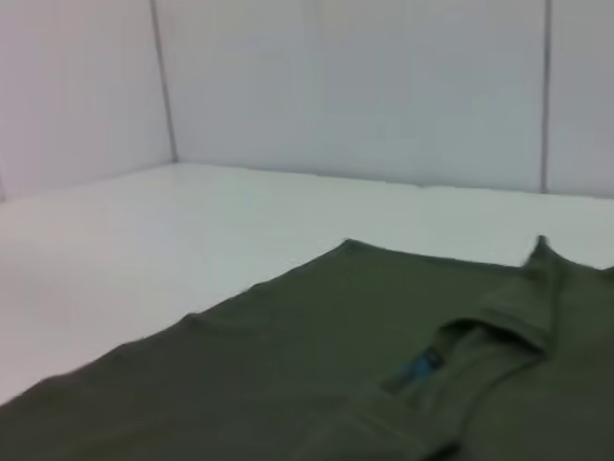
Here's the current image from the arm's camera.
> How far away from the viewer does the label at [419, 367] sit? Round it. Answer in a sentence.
The camera is separated from the label at [419, 367] by 47 centimetres.
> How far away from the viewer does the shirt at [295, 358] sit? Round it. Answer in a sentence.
The camera is separated from the shirt at [295, 358] by 50 centimetres.
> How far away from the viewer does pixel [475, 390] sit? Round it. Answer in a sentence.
The camera is separated from pixel [475, 390] by 44 centimetres.
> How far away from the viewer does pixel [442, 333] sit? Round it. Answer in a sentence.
The camera is separated from pixel [442, 333] by 51 centimetres.
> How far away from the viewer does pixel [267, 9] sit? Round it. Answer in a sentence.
The camera is separated from pixel [267, 9] by 118 centimetres.
